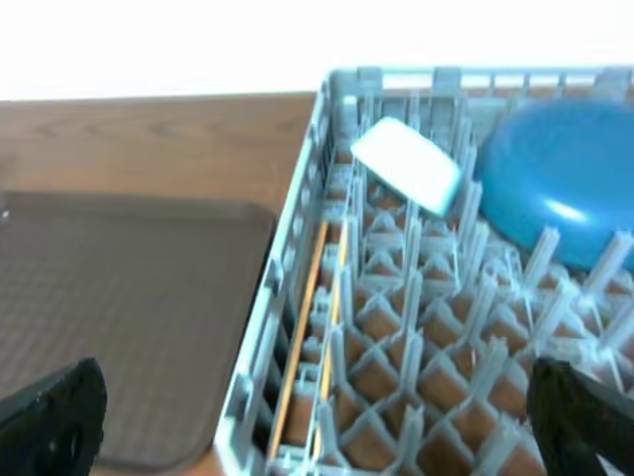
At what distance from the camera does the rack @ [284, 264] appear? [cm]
about 35.2 cm
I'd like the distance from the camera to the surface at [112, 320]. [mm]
about 425 mm
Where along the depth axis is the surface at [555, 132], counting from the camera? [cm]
about 41.3 cm
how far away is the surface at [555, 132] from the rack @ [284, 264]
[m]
about 0.286 m
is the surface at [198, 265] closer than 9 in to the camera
no
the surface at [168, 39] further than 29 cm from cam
yes
